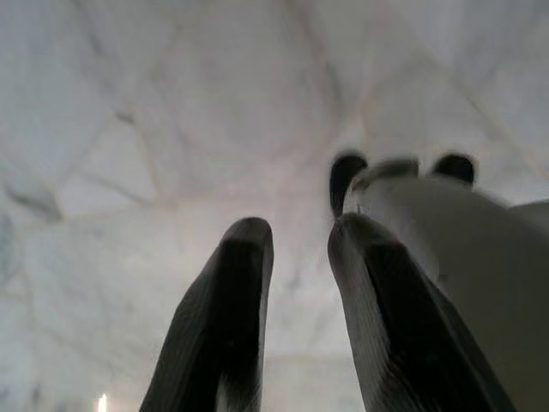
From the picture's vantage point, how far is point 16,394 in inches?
32.62

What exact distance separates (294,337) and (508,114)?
57.1cm

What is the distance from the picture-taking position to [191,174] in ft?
2.119

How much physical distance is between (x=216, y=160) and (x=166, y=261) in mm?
222

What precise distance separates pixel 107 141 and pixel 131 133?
0.160 feet

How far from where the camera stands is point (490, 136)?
24.03 inches

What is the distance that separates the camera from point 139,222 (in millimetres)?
670

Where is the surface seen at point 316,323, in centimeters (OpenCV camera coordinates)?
(7.9, 22.9, 68.5)

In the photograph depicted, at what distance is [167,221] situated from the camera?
66.5cm

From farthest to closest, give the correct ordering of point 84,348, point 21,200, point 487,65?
point 84,348
point 21,200
point 487,65

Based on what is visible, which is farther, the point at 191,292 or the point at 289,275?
the point at 289,275

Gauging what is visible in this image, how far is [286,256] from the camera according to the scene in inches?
26.11

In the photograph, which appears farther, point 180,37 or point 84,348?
point 84,348

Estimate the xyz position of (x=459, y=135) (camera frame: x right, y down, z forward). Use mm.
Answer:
(321, -125, 610)

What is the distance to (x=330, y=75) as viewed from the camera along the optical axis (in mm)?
605

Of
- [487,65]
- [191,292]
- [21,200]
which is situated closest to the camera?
[191,292]

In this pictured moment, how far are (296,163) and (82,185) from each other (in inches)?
16.04

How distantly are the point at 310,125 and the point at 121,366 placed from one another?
2.156 feet

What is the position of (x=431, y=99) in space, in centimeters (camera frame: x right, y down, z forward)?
(27.1, -18.8, 61.0)

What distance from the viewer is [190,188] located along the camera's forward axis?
2.134 feet

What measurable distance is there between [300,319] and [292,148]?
33.2 centimetres

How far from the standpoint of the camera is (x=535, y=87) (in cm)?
60.8
